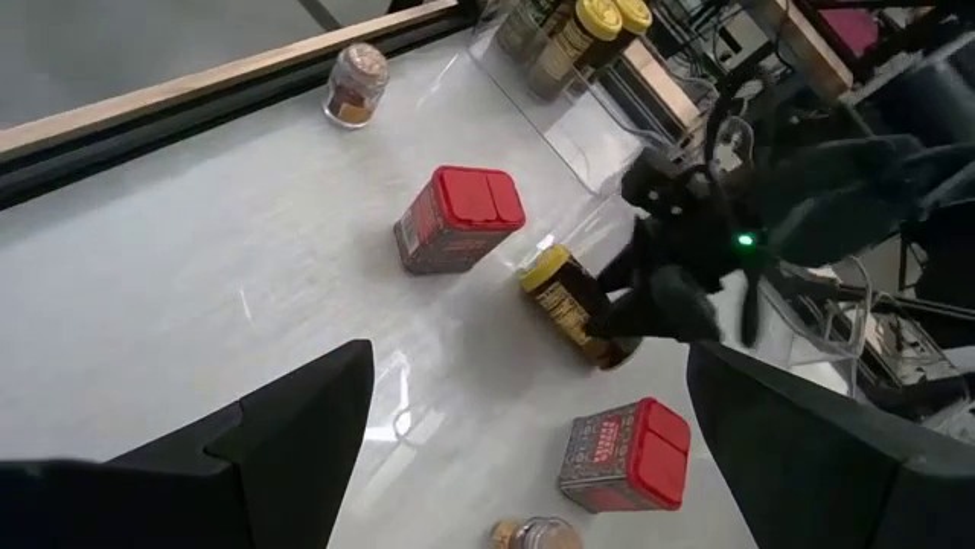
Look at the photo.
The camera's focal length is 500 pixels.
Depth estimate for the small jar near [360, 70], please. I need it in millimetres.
About 364 millimetres
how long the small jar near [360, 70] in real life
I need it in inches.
About 2.6 inches
